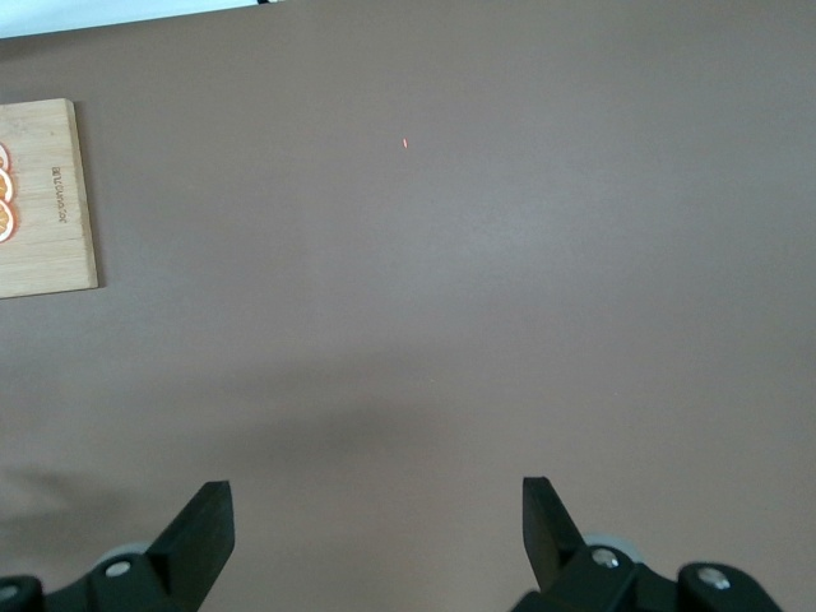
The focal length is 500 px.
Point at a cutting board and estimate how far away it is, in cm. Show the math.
Position in the image: (46, 245)
Edge pixels: (27, 102), (49, 292)
Apparent size = sqrt((49 - 27)^2 + (292 - 102)^2) = 191 px
Real size ≈ 23.7 cm
Depth = focal length * real size / apparent size = 500 * 23.7 / 191 = 62.0 cm
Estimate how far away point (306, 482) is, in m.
0.646
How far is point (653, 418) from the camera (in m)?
0.625
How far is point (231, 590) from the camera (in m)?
0.659
